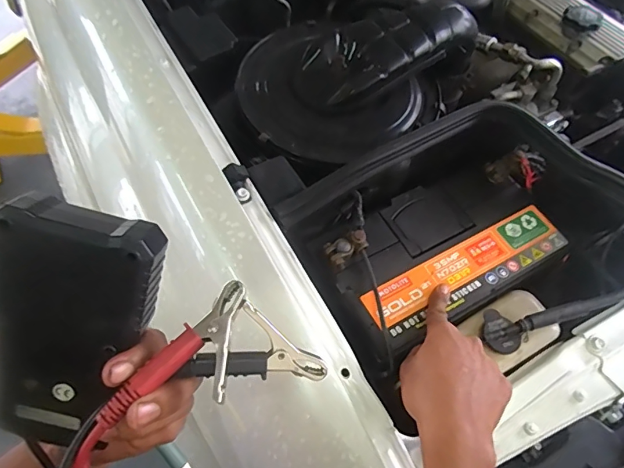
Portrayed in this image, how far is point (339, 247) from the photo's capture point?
20.43 inches

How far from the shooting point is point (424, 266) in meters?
0.536

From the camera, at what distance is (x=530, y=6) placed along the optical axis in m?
0.856

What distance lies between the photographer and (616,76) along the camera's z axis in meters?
0.751

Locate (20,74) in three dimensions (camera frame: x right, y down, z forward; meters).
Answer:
(-1.260, -0.689, 1.920)

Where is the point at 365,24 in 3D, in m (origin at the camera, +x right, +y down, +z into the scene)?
(0.079, -0.308, 0.658)

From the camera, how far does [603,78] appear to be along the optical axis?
0.754 m

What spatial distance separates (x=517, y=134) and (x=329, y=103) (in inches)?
10.06

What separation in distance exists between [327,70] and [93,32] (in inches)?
12.75

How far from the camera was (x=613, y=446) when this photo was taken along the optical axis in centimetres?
50.3

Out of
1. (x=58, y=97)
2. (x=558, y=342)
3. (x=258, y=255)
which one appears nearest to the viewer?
(x=258, y=255)

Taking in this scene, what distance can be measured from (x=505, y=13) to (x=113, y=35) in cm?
73.8

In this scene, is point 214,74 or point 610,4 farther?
point 610,4

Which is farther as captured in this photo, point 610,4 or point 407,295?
point 610,4

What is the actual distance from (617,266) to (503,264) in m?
0.128

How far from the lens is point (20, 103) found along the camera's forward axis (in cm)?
203.8

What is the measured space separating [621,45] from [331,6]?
632mm

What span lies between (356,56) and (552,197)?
336 millimetres

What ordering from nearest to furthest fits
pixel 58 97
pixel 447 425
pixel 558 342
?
pixel 447 425, pixel 558 342, pixel 58 97

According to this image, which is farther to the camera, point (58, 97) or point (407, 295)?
point (58, 97)

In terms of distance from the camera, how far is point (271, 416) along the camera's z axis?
17.21 inches

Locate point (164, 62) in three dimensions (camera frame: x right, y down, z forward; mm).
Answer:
(-195, -227, 588)

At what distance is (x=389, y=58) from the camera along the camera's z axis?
643mm
